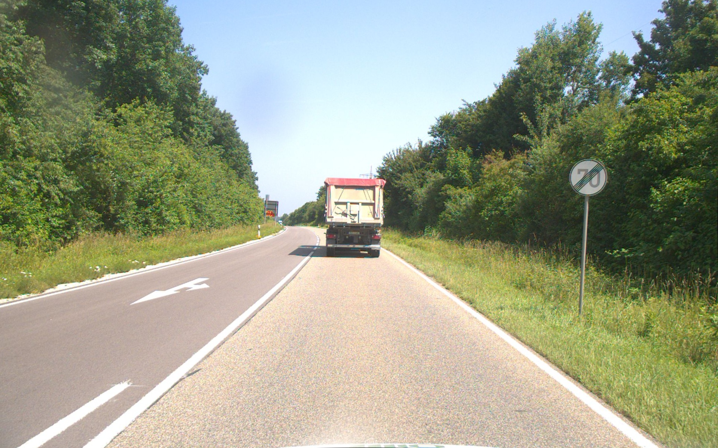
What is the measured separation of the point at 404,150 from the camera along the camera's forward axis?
68352 mm

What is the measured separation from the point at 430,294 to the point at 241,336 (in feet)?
20.0

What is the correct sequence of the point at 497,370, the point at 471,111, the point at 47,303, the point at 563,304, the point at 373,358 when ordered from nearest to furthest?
1. the point at 497,370
2. the point at 373,358
3. the point at 47,303
4. the point at 563,304
5. the point at 471,111

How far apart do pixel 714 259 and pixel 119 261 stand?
624 inches

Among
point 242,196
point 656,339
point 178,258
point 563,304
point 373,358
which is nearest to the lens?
point 373,358

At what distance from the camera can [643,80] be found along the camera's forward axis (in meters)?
28.1

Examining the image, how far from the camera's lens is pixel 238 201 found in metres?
68.6

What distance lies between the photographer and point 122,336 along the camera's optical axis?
308 inches

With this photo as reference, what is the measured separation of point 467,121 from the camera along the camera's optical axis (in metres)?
54.9

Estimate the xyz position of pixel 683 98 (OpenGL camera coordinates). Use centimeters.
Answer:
(800, 291, -1516)

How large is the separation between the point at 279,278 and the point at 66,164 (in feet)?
40.2

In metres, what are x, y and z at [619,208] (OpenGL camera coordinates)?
(7.31, 0.34, -17.34)

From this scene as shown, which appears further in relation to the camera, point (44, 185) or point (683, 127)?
point (44, 185)

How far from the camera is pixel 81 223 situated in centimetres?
2411

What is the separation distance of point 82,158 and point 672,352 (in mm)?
22543

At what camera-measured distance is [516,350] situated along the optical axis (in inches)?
295

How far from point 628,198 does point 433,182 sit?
32721mm

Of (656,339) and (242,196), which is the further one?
(242,196)

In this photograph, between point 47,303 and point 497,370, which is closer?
point 497,370

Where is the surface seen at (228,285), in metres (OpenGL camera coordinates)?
(-3.22, -1.47, -14.26)

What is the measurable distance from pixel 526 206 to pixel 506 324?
16259mm

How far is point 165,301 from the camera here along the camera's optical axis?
37.1ft

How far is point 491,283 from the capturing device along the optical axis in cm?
1570
